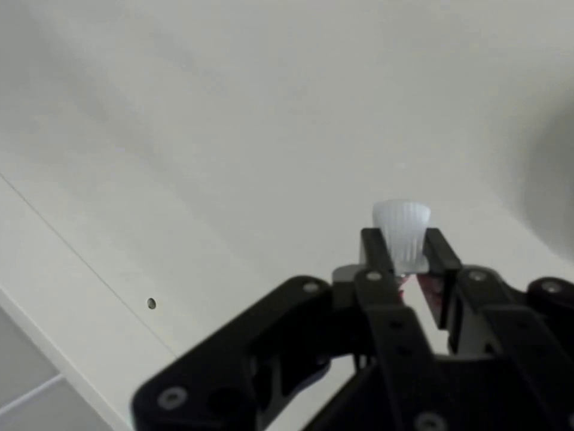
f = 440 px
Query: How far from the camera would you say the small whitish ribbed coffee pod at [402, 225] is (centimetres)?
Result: The camera is 16.0cm from the small whitish ribbed coffee pod at [402, 225].
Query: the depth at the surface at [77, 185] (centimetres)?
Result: About 56.6cm from the camera.
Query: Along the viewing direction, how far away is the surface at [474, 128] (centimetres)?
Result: Roughly 36.9cm.
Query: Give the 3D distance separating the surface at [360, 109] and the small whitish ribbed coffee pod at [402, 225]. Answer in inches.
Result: They're about 10.6in apart.
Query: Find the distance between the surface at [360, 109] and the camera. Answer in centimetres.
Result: Approximately 40.7cm.
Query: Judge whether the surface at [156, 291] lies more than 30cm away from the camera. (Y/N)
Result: Y.
